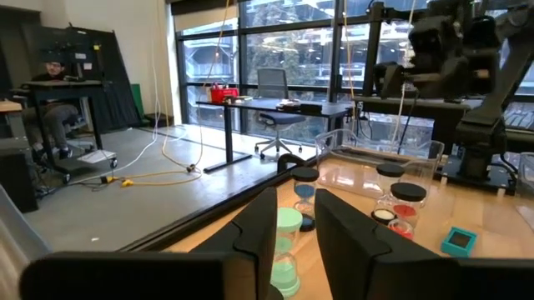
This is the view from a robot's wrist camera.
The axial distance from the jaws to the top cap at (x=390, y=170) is 31.4 cm.
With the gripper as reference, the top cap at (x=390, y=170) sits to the right.
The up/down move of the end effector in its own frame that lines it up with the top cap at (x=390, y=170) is 12.5 cm down.
